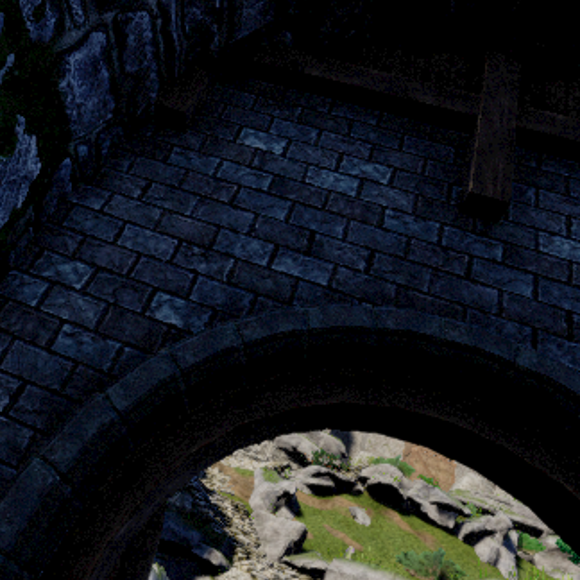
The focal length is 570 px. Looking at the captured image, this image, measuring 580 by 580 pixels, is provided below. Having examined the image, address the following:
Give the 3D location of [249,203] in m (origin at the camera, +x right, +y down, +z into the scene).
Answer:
(-0.27, -0.57, 3.63)

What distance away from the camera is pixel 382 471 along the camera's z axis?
3365 cm

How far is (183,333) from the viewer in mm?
3103

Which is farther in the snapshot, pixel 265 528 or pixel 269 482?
pixel 269 482

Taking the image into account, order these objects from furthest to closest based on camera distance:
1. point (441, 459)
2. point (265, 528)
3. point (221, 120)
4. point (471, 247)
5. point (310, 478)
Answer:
point (441, 459) > point (310, 478) > point (265, 528) > point (221, 120) > point (471, 247)

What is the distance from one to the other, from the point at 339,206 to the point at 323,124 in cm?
78

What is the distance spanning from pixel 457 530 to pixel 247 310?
33391mm

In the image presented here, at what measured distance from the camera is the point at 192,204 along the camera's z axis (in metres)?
3.56

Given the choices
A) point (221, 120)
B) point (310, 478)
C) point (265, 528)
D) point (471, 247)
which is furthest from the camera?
point (310, 478)

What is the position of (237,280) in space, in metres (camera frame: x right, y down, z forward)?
(-0.32, -0.07, 3.32)

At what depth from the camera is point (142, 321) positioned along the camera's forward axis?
3.10 metres

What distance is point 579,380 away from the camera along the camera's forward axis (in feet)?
9.80

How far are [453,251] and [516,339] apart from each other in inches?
23.7

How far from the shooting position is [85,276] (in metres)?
3.19

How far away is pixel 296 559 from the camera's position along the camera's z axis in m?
23.6

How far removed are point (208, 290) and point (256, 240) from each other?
1.51ft

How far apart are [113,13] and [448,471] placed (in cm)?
4636

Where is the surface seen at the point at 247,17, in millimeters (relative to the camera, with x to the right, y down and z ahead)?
(-299, -1945, 3817)

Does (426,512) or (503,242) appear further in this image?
(426,512)

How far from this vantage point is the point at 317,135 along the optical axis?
13.3 feet

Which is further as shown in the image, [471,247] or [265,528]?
[265,528]

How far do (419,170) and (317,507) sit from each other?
1119 inches

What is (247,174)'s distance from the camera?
148 inches
